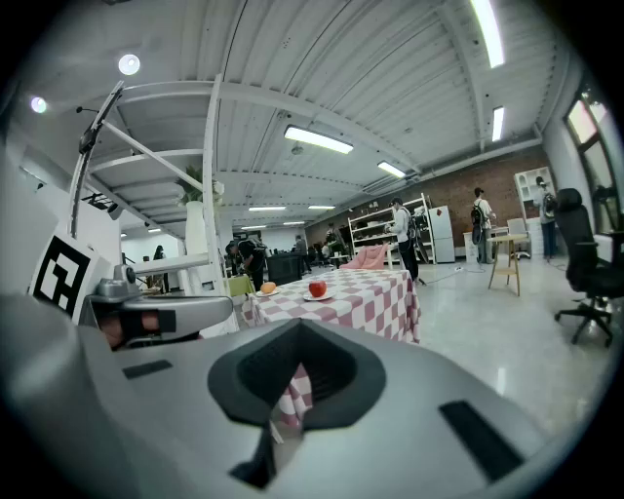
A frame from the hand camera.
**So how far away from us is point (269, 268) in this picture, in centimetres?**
186.6 cm

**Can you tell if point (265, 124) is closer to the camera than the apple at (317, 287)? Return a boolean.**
False

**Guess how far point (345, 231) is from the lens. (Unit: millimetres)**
5434 mm

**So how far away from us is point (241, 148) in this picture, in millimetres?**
2126 mm

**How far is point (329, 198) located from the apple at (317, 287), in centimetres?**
501.9 cm

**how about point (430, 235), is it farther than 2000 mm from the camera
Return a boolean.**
True

